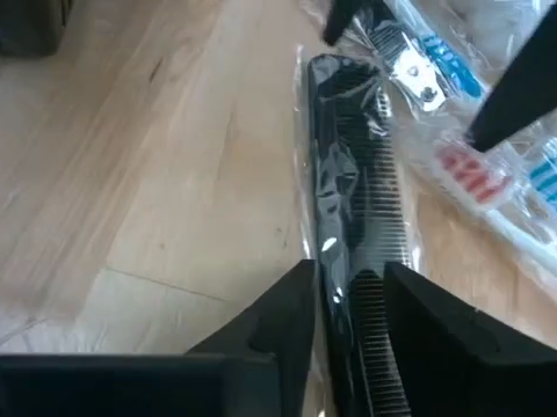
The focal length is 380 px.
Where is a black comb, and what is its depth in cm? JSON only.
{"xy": [360, 225], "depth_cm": 9.2}
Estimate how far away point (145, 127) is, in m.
0.08
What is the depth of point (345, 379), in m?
0.08
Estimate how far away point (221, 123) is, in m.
0.09
